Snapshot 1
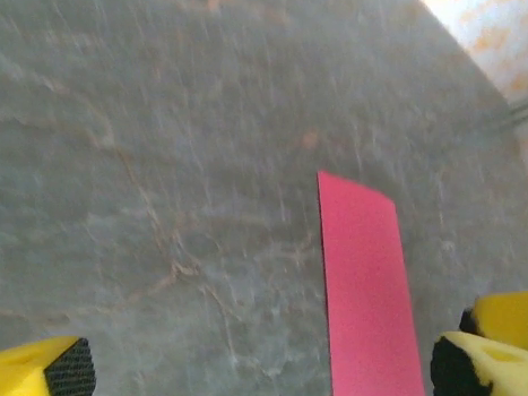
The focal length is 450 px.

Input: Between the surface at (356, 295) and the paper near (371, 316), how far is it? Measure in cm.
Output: 2.0 centimetres
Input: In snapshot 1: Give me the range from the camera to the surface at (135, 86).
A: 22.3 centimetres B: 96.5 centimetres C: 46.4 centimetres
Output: A
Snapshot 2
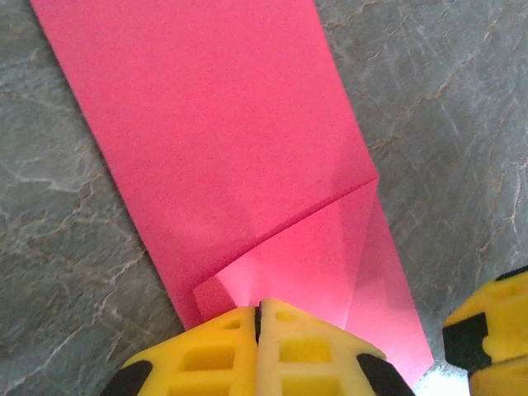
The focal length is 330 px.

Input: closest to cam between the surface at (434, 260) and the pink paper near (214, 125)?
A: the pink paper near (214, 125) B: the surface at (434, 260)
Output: A
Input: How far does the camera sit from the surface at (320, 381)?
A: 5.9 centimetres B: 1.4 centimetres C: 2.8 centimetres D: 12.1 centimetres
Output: A
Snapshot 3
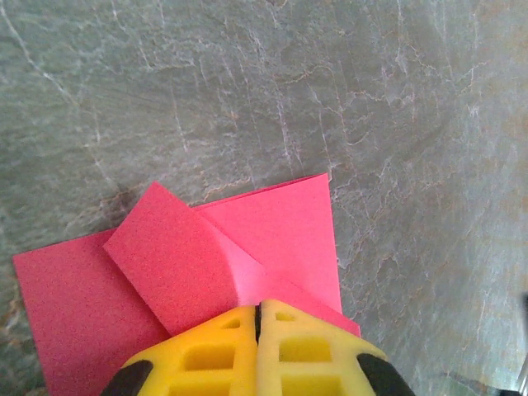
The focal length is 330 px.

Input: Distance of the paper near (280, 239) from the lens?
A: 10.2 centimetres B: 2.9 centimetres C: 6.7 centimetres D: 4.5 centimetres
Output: A
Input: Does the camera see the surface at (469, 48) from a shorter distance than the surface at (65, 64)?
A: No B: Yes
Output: A
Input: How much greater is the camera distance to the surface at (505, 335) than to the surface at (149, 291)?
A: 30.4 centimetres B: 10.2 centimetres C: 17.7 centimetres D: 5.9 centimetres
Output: A
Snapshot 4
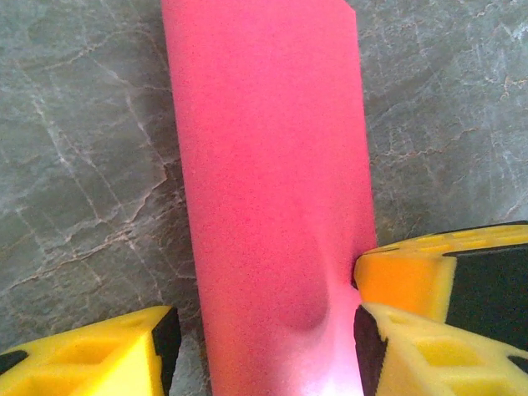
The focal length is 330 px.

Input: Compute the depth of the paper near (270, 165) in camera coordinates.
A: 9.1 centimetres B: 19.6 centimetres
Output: A
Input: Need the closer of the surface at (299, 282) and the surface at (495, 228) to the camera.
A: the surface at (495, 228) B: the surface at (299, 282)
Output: B
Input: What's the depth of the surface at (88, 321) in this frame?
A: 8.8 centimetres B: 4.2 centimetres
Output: A
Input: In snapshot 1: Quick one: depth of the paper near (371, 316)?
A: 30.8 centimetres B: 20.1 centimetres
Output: A
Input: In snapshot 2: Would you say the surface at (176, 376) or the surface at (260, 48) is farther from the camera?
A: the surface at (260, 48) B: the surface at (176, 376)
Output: A
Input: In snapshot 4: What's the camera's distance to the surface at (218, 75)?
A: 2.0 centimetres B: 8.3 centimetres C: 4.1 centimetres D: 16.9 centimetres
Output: B
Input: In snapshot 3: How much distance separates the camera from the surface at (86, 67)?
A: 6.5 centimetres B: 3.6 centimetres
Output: A
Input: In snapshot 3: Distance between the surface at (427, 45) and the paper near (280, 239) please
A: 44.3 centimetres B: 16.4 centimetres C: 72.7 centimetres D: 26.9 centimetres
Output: B
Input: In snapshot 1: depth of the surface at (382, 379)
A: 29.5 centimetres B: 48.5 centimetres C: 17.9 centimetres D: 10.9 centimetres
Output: A
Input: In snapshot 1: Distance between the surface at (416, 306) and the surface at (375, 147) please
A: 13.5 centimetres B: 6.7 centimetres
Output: A
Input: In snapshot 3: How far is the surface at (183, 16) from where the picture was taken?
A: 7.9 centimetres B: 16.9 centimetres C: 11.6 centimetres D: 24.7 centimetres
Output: A
